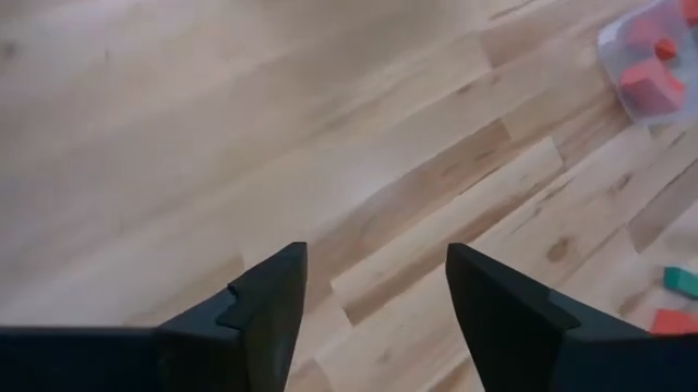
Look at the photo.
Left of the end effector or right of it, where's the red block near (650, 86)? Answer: To grasp the red block near (650, 86), the jaws have to slide right.
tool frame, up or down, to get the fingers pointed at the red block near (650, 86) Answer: In the gripper's own frame, the vertical direction toward the red block near (650, 86) is up.
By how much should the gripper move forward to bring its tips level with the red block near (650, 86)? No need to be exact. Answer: The approach-axis offset between the TCP and the red block near (650, 86) is 30 centimeters.
